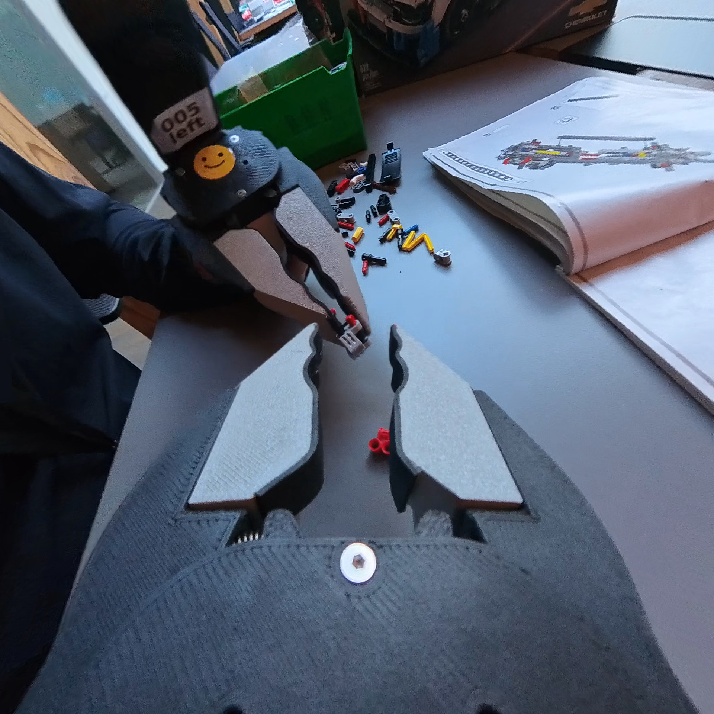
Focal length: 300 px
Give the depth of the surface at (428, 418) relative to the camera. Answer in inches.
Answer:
3.3 inches
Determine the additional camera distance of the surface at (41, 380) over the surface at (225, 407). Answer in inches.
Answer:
6.1 inches
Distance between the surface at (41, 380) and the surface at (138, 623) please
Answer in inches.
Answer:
11.8 inches
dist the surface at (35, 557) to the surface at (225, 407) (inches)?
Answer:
9.6 inches
